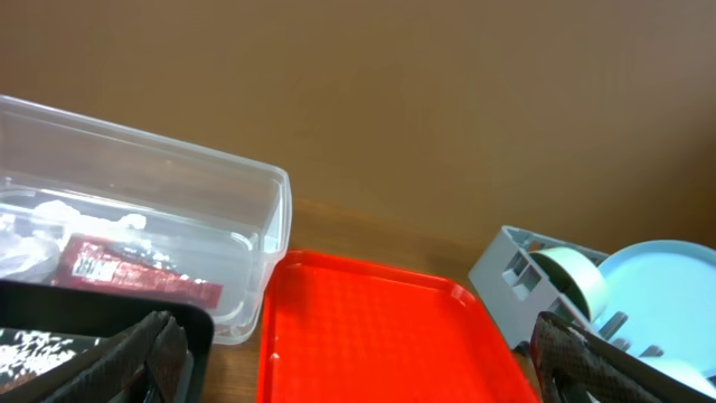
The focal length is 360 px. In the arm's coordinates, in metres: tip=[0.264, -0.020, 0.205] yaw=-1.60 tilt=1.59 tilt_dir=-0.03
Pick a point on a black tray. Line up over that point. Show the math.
Black tray: at (43, 308)
Where the gripper would land: below the picture
Error right in the picture ≈ -0.184 m
Error up in the picture ≈ 0.143 m
Picture right, in the arm's axes = (cos(yaw), sin(yaw)) = (cos(-1.60), sin(-1.60)) = (-0.029, -1.000)
Picture up, in the arm's axes = (-sin(yaw), cos(yaw)) = (1.000, -0.029)
Move = error right × picture right + error up × picture up = -0.184 × (-0.029, -1.000) + 0.143 × (1.000, -0.029) = (0.148, 0.180) m
New position = tip + move = (0.264, -0.020) + (0.148, 0.180) = (0.412, 0.160) m
Distance to move = √(0.148² + 0.180²) = 0.233 m
Lined up before the move (within 0.02 m)? 0.233 ≥ 0.02, so no
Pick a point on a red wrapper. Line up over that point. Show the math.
Red wrapper: at (95, 270)
Where the gripper would land: below the picture
Error right in the picture ≈ -0.171 m
Error up in the picture ≈ 0.183 m
Picture right, in the arm's axes = (cos(yaw), sin(yaw)) = (cos(-1.60), sin(-1.60)) = (-0.029, -1.000)
Picture up, in the arm's axes = (-sin(yaw), cos(yaw)) = (1.000, -0.029)
Move = error right × picture right + error up × picture up = -0.171 × (-0.029, -1.000) + 0.183 × (1.000, -0.029) = (0.188, 0.166) m
New position = tip + move = (0.264, -0.020) + (0.188, 0.166) = (0.452, 0.146) m
Distance to move = √(0.188² + 0.166²) = 0.251 m
Lined up before the move (within 0.02 m)? 0.251 ≥ 0.02, so no
